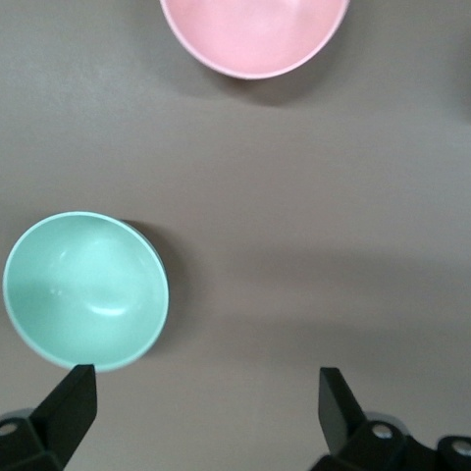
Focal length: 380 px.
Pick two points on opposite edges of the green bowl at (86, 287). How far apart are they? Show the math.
Real span ~ 13.6 cm
Edges: (3, 291), (167, 291)
Apparent span = 167 - 3 = 164 px
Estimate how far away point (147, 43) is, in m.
0.32
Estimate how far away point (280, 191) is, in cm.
33.9
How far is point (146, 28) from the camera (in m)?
0.32
